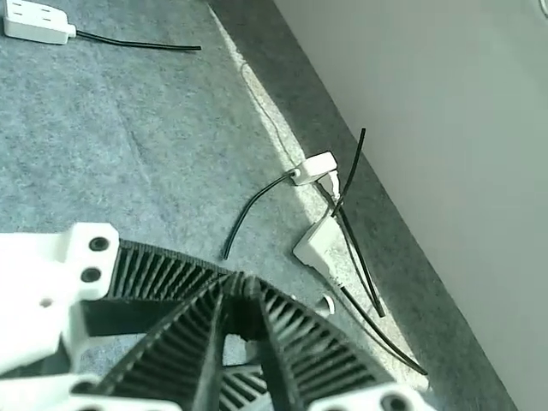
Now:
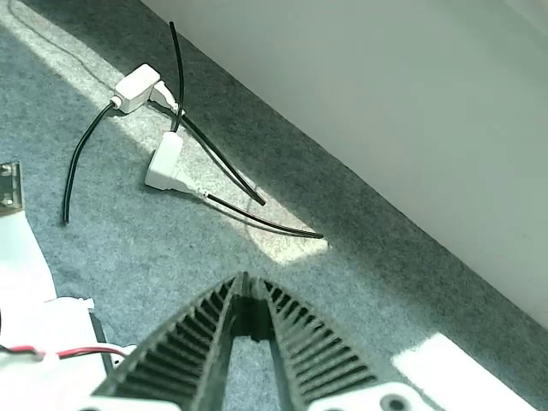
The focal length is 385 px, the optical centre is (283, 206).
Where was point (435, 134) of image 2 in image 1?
out of view
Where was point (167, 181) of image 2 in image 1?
[315, 259]
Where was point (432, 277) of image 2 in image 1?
out of view
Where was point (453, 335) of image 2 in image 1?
out of view
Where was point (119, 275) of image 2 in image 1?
hidden
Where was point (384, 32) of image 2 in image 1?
out of view
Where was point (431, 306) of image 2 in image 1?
out of view
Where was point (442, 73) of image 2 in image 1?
out of view
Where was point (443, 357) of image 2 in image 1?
out of view
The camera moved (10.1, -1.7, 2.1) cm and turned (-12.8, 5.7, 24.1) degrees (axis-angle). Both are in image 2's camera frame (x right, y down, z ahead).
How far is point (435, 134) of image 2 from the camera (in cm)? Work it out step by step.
Match in image 1: out of view, so can't triangulate
Depth ≈ 37.6 cm
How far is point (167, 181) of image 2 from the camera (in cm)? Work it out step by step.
Match in image 1: (315, 259)
Lens distortion: small
Without the rotation = (315, 259) rotated by (12.8, -5.7, -24.1) degrees = (278, 165)
Parallax in x = 278 - 167 = 111 px
Pixels from centre = 278 - 283 = -5 px
Depth = (focal length · move right - pixels from centre · move ahead) / parallax = (385 · 10.1 - (-5) · 2.1) / 111 = (3888.5 - (-10.5)) / 111 = 3899 / 111 = 35.1 cm
